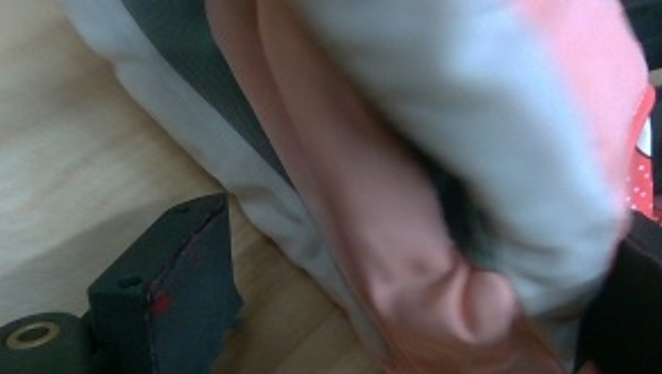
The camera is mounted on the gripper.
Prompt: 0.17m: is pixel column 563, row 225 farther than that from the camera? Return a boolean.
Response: false

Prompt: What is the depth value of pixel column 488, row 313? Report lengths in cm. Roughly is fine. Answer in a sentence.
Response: From where the picture was taken, pixel column 488, row 313 is about 7cm away.

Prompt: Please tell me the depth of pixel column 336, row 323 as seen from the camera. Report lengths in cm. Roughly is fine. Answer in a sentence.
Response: Pixel column 336, row 323 has a depth from the camera of 12cm.

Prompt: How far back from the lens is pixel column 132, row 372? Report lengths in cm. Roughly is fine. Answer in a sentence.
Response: Measured from the camera, pixel column 132, row 372 is 7cm away.

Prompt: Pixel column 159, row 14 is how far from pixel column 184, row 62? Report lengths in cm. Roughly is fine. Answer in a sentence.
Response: Pixel column 184, row 62 and pixel column 159, row 14 sit about 1cm from each other.

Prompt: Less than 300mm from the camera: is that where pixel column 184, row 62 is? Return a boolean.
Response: true

